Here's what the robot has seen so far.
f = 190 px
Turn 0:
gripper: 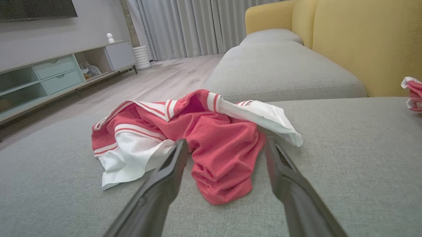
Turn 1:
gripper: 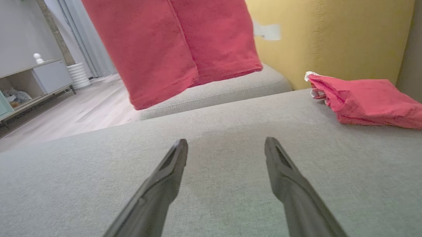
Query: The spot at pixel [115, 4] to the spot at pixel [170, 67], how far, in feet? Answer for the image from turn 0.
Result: 4.2 feet
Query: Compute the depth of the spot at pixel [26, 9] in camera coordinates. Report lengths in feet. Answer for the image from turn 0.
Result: 6.3 feet
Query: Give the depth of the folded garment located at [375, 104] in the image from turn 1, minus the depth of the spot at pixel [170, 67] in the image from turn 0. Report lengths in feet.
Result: -9.5 feet
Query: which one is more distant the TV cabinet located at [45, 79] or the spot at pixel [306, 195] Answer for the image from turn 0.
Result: the TV cabinet located at [45, 79]
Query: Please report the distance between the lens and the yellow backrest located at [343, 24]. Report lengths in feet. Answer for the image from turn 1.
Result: 1.6 feet
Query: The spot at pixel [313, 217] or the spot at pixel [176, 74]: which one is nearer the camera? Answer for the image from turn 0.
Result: the spot at pixel [313, 217]
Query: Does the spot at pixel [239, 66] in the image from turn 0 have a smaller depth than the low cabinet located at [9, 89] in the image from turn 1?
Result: yep
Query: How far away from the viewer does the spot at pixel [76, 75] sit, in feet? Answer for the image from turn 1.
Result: 9.7 feet
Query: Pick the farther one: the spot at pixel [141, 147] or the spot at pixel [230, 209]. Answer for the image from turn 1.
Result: the spot at pixel [141, 147]
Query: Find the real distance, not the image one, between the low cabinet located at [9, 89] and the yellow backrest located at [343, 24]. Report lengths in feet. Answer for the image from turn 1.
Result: 9.9 feet
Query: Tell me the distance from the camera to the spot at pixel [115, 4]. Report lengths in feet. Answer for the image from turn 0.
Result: 10.3 feet
